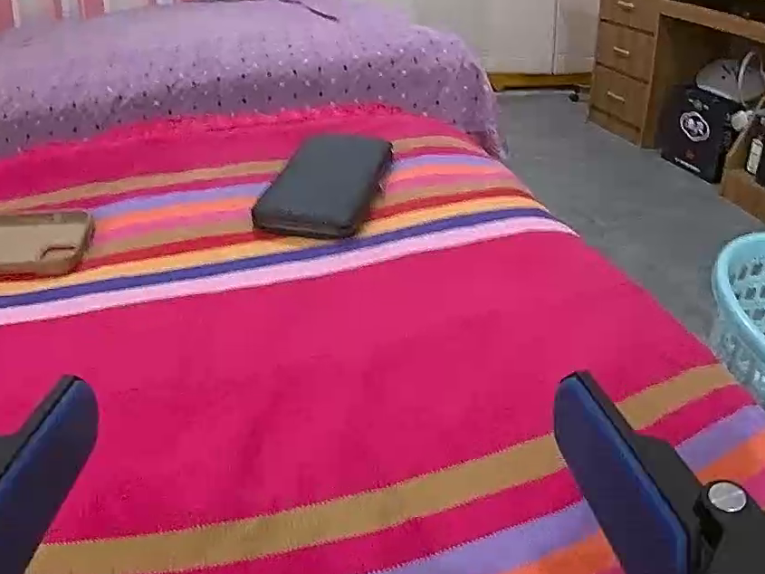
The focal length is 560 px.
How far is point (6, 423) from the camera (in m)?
0.237
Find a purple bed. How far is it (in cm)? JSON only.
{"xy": [105, 74], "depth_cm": 108.7}
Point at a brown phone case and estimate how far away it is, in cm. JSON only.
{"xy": [4, 243], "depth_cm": 39.1}
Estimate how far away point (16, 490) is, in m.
0.072
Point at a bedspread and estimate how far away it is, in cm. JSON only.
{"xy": [232, 373], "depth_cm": 27.4}
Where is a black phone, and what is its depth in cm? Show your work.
Location: (322, 185)
Endpoints: (271, 181), (382, 190)
Size in pixels = √((382 - 271)² + (190 - 181)²) = 111 px
Actual size ≈ 8.7 cm
Distance = focal length × actual size / size in pixels = 560 × 8.7 / 111 = 43.9 cm
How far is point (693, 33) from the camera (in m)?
1.772
